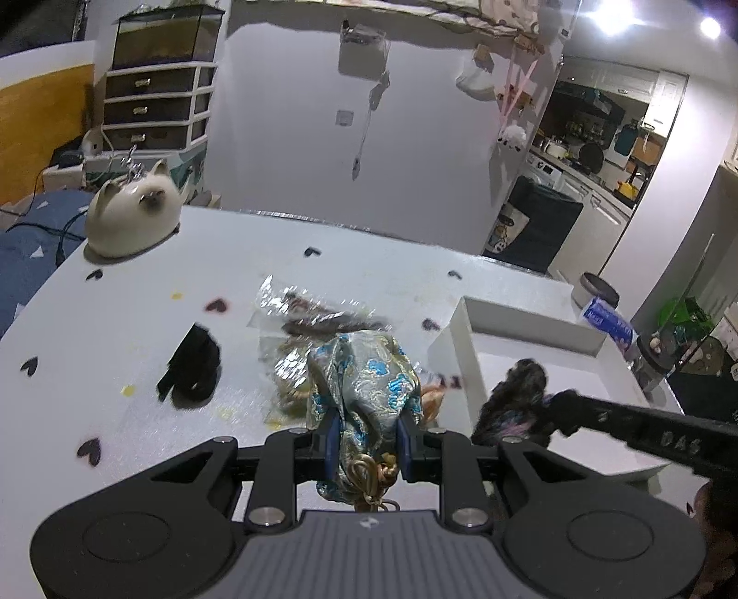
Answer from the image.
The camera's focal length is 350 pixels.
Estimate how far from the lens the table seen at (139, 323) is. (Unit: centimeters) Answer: approx. 35.6 centimeters
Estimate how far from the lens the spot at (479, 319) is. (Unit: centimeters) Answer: approx. 49.1 centimeters
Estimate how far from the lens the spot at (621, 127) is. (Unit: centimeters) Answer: approx. 193.5 centimeters
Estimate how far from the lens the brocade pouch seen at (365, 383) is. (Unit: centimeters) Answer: approx. 14.4 centimeters
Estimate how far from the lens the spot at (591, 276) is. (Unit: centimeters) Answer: approx. 67.8 centimeters
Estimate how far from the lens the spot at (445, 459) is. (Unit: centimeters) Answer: approx. 8.7 centimeters
